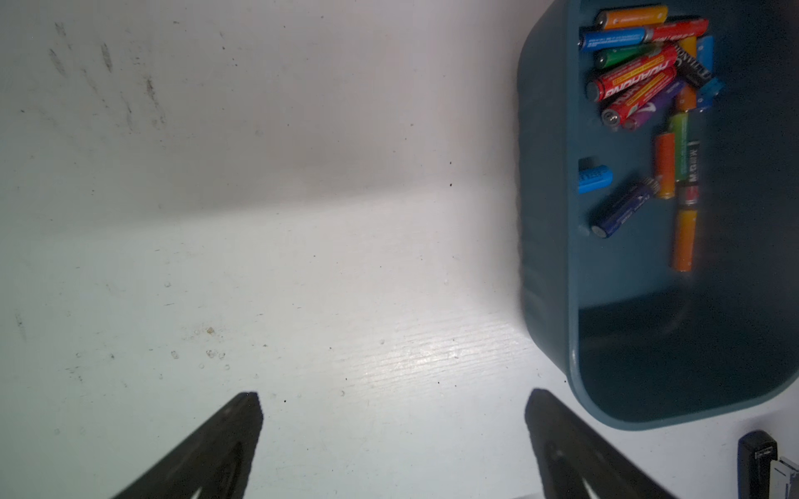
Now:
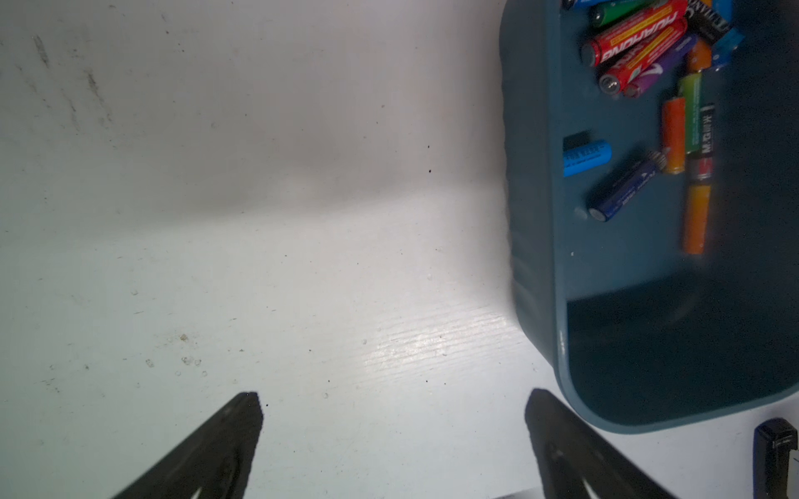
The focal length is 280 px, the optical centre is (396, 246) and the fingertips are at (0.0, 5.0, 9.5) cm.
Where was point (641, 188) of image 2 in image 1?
[638, 209]
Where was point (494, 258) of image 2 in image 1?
[505, 267]
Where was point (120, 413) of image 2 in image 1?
[140, 405]
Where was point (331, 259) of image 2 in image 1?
[356, 261]
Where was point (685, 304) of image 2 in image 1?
[676, 316]
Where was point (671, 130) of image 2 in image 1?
[663, 160]
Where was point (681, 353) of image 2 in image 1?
[675, 360]
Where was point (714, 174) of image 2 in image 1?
[700, 200]
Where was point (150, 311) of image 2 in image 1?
[180, 303]
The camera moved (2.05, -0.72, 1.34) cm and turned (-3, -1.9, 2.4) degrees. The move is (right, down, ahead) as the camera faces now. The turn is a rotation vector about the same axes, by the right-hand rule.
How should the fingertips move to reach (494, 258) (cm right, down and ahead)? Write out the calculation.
In image 1: (505, 267)
Lens distortion: small
With the camera's turn undone = (505, 267) rotated by (3, 1.9, -2.4) degrees = (516, 248)
Shift in x = 516 - 494 = 22 px
Pixels from centre = 516 - 396 = 120 px
Depth = (focal length * move right - pixels from centre * move ahead) / shift = (280 * 2.05 - 120 * 1.34) / 22 = (574 - 160.8) / 22 = 413.2 / 22 = 18.8 cm
Right of the camera = (x - centre x) * depth / focal length = (494 - 396) * 18.8 / 280 = 6.6 cm
Down from the camera = (y - centre y) * depth / focal length = (258 - 246) * 18.8 / 280 = 0.8 cm
Offset = (right, down, depth) - fingertips = (6.6, 0.8, 18.8) - (0.0, 5.0, 9.5) = (6.6, -4.2, 9.3) cm
Between the fingers? no
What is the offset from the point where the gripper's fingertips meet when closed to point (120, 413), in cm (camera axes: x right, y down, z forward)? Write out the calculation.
In image 1: (140, 405)
Lens distortion: small
With the camera's turn undone = (140, 405) rotated by (3, 1.9, -2.4) degrees = (169, 392)
Shift in x = 169 - 120 = 49 px
Pixels from centre = 169 - 396 = -227 px
Depth = (focal length * move right - pixels from centre * move ahead) / shift = (280 * 2.05 - (-227) * 1.34) / 49 = (574 - (-304.18)) / 49 = 878.18 / 49 = 17.9 cm
Right of the camera ~ -17.7 cm
Down from the camera ~ 10.1 cm
Offset = (right, down, depth) - fingertips = (-17.7, 10.1, 17.9) - (0.0, 5.0, 9.5) = (-17.7, 5.1, 8.4) cm
Between the fingers? no
